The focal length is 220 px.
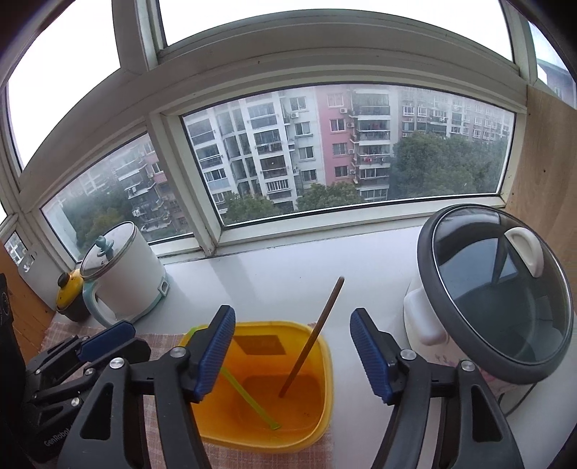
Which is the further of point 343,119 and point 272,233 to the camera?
point 272,233

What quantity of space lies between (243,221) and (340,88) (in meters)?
0.362

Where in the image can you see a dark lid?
(494, 303)

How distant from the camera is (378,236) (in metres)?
0.455

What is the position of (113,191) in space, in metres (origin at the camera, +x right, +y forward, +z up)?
(-0.451, 0.419, 0.152)

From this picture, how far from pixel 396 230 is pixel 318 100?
0.319 meters

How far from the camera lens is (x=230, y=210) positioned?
492mm

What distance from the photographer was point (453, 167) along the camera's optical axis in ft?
1.372

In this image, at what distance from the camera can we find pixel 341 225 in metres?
0.479

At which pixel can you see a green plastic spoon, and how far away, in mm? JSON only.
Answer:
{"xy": [256, 407], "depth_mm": 231}

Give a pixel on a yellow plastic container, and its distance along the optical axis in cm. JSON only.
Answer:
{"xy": [324, 364], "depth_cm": 15.6}

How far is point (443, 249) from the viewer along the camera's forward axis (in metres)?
0.211

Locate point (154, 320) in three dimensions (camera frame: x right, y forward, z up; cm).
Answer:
(-28.0, 38.0, -14.3)

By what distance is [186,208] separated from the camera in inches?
16.01

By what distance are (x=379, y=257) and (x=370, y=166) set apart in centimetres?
19.3

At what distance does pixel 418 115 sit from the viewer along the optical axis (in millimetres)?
342

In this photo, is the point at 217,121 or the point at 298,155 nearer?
the point at 217,121

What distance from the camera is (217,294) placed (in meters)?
0.409

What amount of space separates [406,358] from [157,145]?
0.434 m

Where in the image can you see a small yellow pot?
(68,292)

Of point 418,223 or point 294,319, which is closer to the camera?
point 294,319

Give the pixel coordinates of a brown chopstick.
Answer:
(317, 331)

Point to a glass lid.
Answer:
(122, 238)
